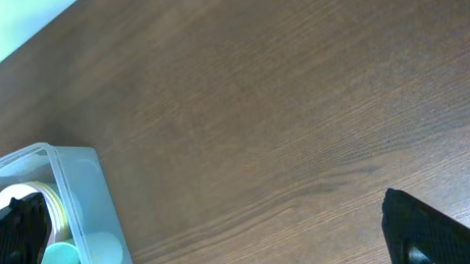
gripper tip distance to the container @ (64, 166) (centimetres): 36
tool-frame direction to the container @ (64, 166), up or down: down
